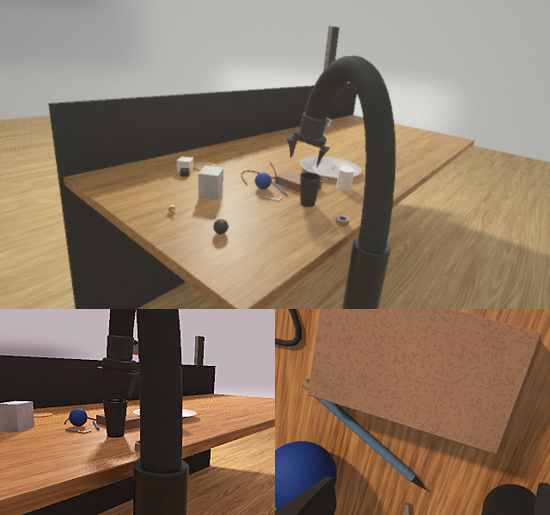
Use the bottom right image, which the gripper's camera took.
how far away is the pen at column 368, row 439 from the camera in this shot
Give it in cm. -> 25 cm
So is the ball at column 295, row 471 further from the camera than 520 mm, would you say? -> no
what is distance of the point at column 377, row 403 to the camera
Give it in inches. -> 8 in
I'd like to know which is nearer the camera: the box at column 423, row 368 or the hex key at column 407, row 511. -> the box
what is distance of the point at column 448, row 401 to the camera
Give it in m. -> 0.20 m
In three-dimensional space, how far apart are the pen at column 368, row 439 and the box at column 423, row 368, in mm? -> 82 mm
